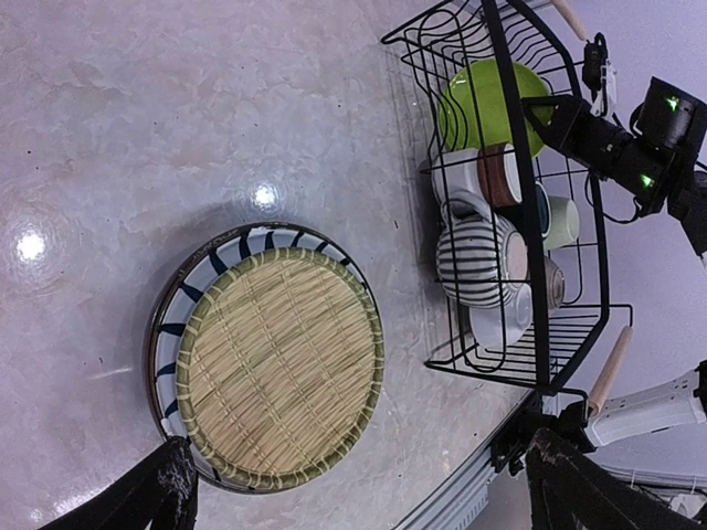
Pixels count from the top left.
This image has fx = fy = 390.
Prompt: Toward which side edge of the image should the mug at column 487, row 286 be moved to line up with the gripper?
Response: Left

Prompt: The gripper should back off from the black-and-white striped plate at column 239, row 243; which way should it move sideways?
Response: Right

